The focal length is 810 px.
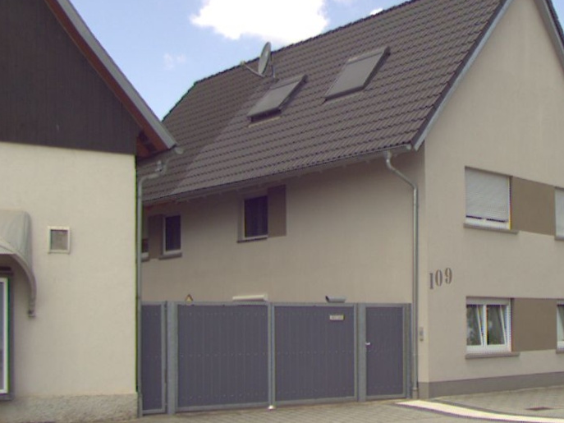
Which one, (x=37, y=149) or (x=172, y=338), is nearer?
(x=37, y=149)

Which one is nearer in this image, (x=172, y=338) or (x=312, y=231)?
(x=172, y=338)

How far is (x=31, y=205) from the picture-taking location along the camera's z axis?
39.8 ft

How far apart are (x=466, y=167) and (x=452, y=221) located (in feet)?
4.06

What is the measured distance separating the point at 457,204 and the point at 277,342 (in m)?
4.70

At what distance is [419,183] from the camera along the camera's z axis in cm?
1567

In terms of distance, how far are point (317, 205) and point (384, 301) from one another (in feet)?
10.6

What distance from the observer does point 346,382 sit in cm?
1469

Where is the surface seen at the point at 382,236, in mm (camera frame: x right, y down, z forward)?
(2032, 484, 16258)

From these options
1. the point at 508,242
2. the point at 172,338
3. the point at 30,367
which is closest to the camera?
the point at 30,367

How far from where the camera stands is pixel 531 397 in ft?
48.9

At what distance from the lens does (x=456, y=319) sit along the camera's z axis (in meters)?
15.7

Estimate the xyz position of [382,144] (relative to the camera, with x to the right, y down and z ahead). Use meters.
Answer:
(1.89, -1.18, 15.39)

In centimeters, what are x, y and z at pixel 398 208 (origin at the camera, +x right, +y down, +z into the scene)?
(231, -5, 1603)

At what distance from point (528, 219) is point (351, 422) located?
25.4 feet

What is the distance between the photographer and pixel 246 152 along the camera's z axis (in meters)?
19.5

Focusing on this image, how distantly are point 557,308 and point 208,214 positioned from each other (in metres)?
8.71

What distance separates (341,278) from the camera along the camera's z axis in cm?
1700

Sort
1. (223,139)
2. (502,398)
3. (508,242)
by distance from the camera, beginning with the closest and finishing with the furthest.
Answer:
(502,398), (508,242), (223,139)

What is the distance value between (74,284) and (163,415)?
2378 millimetres

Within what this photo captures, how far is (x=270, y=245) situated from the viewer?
18.8m

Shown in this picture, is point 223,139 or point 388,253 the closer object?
point 388,253

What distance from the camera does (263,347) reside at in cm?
1399
